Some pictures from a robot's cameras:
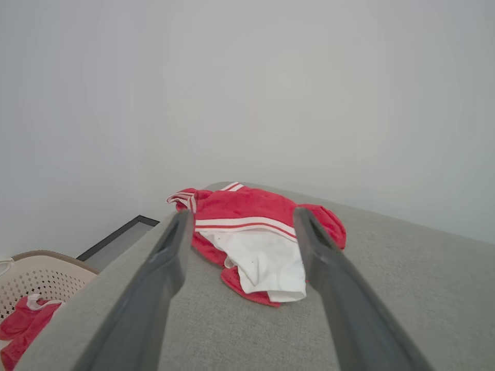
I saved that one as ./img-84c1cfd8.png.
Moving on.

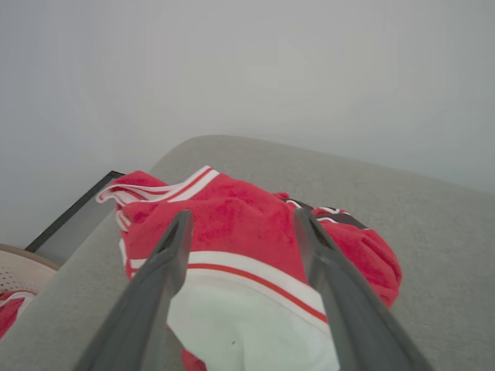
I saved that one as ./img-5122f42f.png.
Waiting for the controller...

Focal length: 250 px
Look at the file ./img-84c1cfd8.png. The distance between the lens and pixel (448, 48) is 19.6 inches.
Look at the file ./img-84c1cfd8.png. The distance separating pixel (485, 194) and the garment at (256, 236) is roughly 24.7 inches.
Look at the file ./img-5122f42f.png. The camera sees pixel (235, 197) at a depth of 7.4 inches.
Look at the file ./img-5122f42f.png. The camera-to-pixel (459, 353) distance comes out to 7.2 inches.
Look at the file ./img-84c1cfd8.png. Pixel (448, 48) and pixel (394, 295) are 20.6 inches apart.
